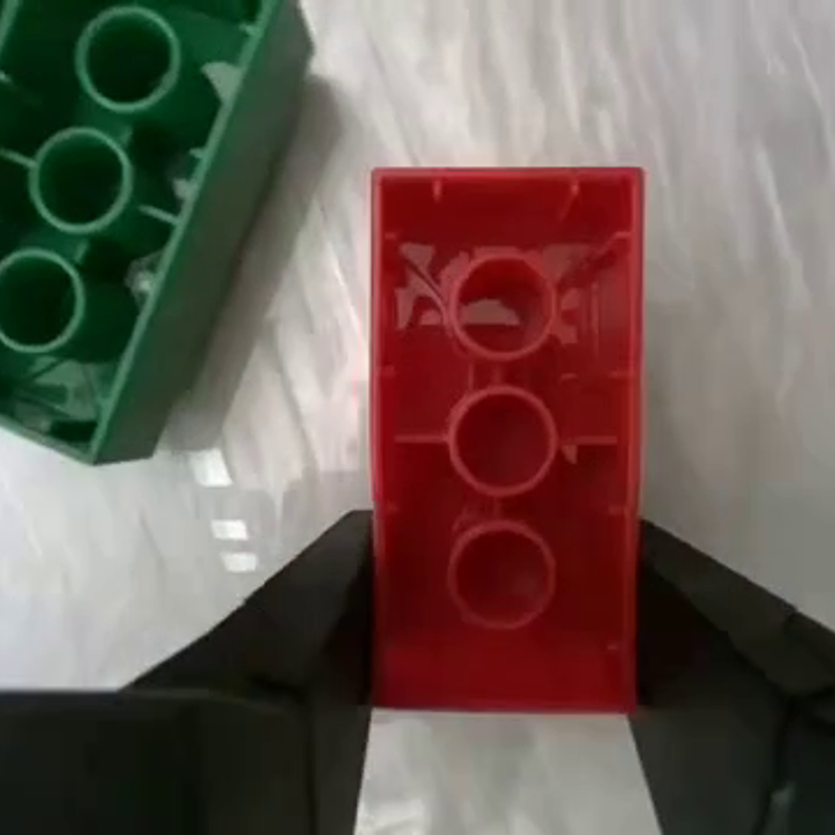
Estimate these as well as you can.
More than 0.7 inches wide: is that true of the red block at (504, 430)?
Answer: Yes
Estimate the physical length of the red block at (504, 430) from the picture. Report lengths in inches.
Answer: 2.4 inches
